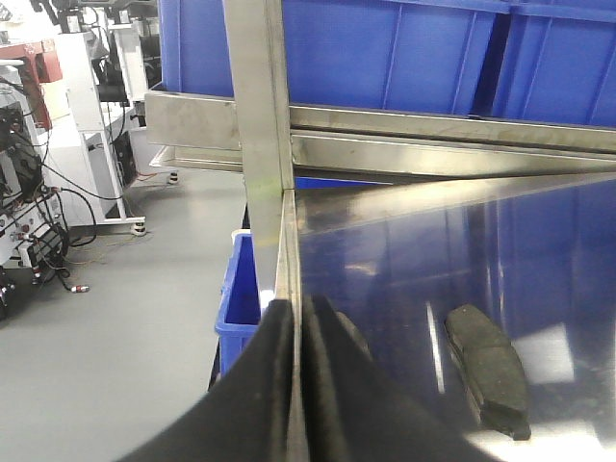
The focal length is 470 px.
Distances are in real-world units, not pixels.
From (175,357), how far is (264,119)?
116.7 centimetres

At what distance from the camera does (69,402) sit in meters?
1.383

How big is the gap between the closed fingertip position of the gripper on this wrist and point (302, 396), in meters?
0.016

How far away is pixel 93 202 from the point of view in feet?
7.300

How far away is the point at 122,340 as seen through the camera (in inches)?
64.23

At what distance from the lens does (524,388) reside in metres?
0.285

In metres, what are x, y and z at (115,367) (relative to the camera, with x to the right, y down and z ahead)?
(-0.568, 0.505, 1.512)

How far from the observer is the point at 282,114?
23.23 inches

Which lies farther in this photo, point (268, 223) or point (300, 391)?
point (268, 223)

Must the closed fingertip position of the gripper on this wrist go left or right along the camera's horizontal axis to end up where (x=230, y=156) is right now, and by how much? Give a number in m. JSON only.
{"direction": "left", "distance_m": 0.091}

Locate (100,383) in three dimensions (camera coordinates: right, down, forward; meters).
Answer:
(-0.589, 0.534, 1.452)

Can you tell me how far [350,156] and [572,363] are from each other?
1.218 feet

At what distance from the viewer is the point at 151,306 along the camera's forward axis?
5.890ft

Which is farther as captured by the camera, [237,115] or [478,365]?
[237,115]

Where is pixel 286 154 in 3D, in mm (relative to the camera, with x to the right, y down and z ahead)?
(-11, -69, 611)

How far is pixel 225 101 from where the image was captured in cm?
62.4

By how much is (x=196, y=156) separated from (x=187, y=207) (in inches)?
77.76

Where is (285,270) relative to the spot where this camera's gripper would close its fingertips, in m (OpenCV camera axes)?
(-0.009, 0.030, 0.328)

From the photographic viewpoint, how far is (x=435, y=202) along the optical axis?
1.874ft

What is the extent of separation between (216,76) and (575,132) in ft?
1.643

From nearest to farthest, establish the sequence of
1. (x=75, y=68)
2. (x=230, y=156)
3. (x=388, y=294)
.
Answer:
(x=388, y=294), (x=230, y=156), (x=75, y=68)

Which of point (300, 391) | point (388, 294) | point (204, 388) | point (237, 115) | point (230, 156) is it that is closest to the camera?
point (300, 391)

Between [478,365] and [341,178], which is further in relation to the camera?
[341,178]

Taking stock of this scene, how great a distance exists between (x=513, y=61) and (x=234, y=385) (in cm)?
70.8

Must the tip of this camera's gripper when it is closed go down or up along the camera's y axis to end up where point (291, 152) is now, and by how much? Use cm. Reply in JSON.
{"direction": "up", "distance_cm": 10.2}

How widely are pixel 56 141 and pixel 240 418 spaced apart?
233.3 centimetres

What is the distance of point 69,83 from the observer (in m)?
2.117
